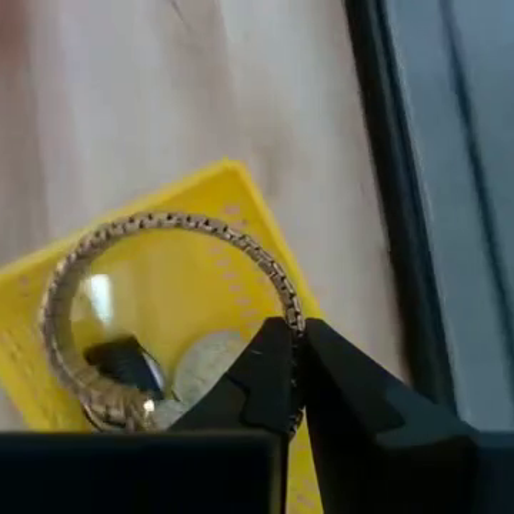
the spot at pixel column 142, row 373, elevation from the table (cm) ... 3.1
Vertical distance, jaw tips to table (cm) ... 12.6
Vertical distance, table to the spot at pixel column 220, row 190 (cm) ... 4.6
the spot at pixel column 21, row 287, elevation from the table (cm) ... 4.3
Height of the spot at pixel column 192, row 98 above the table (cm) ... 0.0
